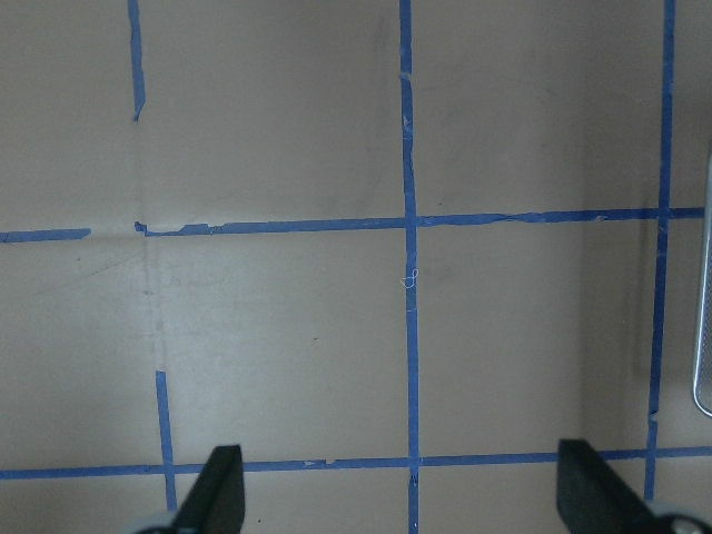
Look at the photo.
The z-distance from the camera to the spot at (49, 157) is 48 centimetres.
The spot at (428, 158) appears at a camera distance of 48 centimetres.
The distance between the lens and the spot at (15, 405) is 51 centimetres.
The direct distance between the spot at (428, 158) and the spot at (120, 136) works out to 29 centimetres.
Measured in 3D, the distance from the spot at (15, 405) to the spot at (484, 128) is 53 centimetres.
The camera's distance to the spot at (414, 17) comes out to 46 centimetres.
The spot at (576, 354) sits 50 centimetres from the camera.
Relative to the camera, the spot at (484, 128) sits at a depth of 47 centimetres.
